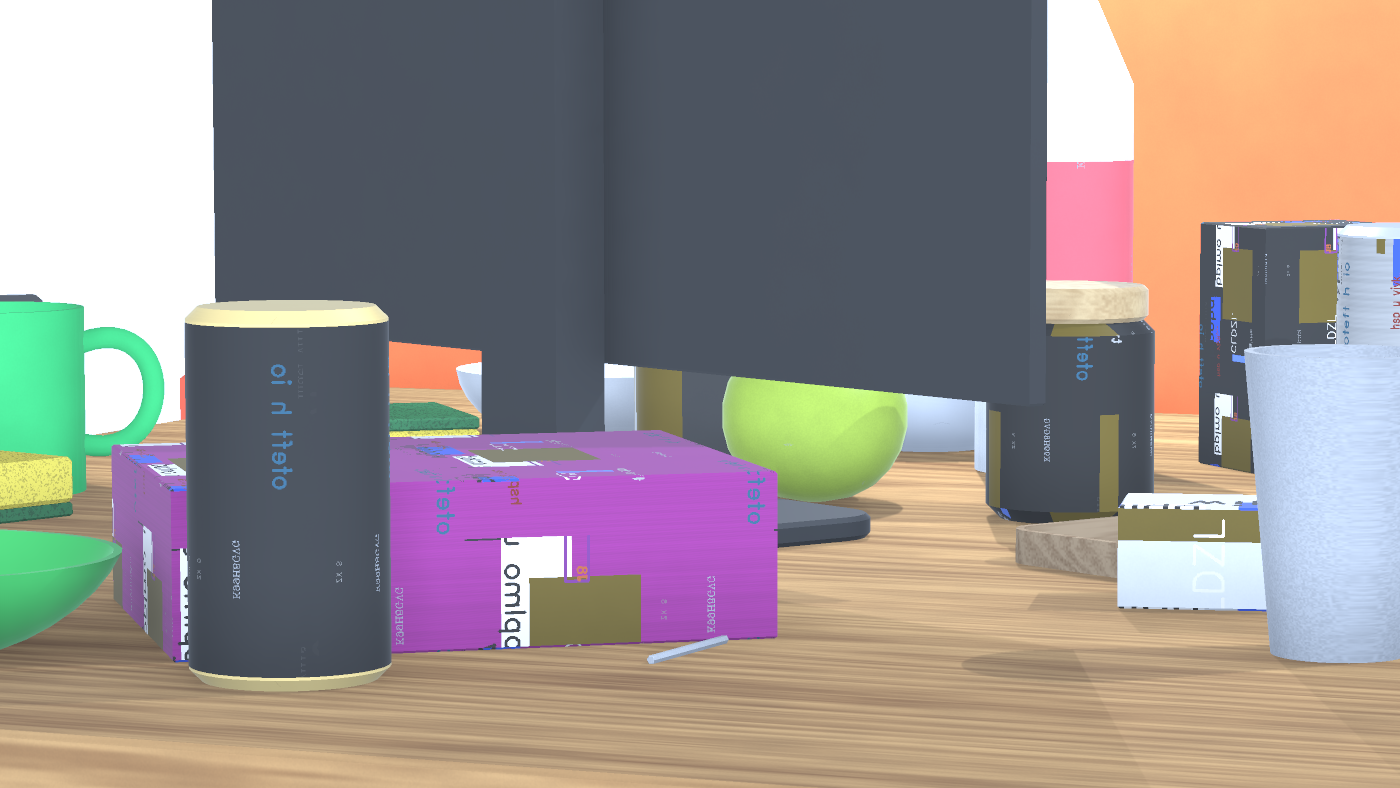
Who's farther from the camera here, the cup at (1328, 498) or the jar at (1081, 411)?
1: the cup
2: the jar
2
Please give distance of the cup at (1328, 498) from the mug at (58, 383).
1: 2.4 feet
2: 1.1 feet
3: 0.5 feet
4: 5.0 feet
1
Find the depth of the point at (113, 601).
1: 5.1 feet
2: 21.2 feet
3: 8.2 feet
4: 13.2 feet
1
